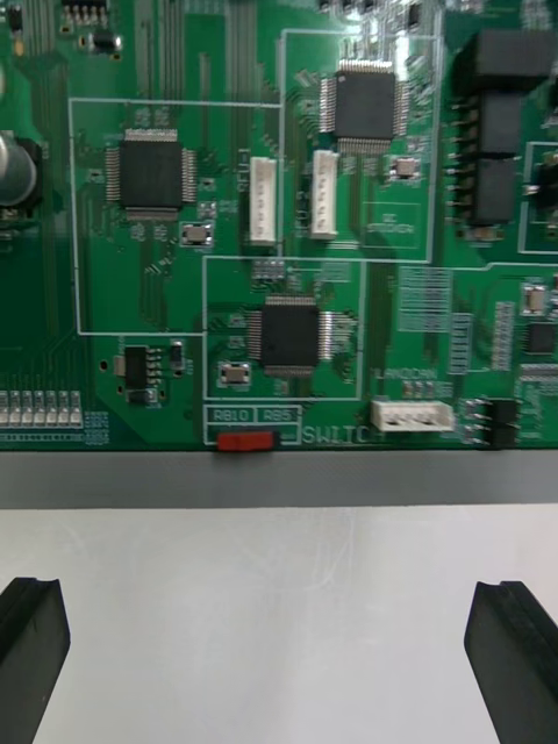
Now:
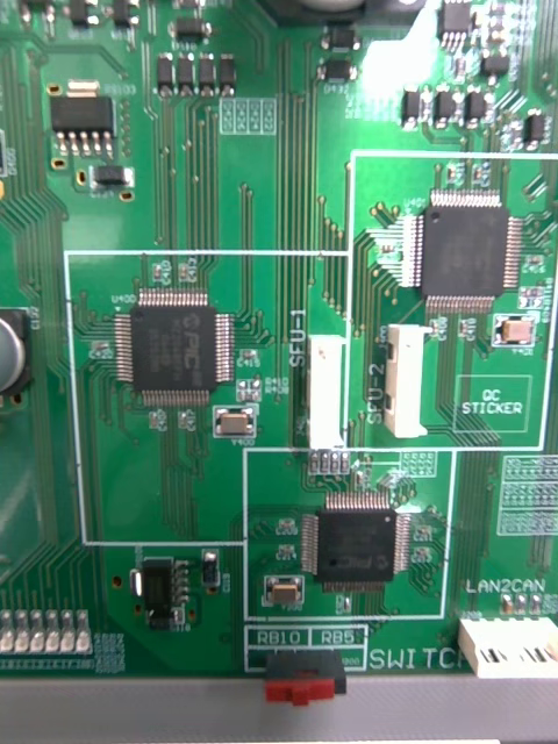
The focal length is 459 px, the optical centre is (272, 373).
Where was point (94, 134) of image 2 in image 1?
[93, 8]
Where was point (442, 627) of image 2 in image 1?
[358, 407]
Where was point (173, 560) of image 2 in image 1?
[148, 348]
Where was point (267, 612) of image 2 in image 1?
[222, 392]
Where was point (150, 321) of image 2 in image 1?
[133, 153]
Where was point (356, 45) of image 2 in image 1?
out of view
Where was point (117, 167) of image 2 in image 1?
[110, 34]
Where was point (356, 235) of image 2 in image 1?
[286, 92]
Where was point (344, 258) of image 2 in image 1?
[278, 109]
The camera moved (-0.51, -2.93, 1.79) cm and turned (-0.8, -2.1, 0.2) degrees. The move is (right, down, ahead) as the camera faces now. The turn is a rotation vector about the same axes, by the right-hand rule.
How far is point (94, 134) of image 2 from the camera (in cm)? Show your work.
Match in image 1: (93, 8)
Lens distortion: too large to triangulate
Estimated depth ≈ 5.1 cm
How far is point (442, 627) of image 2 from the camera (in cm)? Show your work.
Match in image 1: (358, 407)
Lens distortion: small
Corrected for the turn = (358, 407) rotated by (0.8, 2.1, -0.2) degrees = (376, 400)
Disparity in y = 400 - 627 = -227 px
Pixels from centre = 400 - 373 = 27 px
Depth = (focal length × move down - pixels from centre × move ahead) / disparity = (459 × (-2.93) - 27 × 1.79) / (-227) = (-1344.87 - 48.33) / (-227) = -1393.2 / (-227) = 6.1 cm
